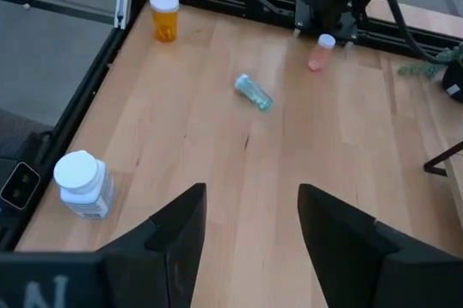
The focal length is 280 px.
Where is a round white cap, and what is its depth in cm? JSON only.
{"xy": [76, 169], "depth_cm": 26.8}
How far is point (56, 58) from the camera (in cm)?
129.4
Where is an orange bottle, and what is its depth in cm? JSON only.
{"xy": [324, 46], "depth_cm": 45.7}
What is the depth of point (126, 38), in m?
0.496
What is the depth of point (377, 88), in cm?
50.4
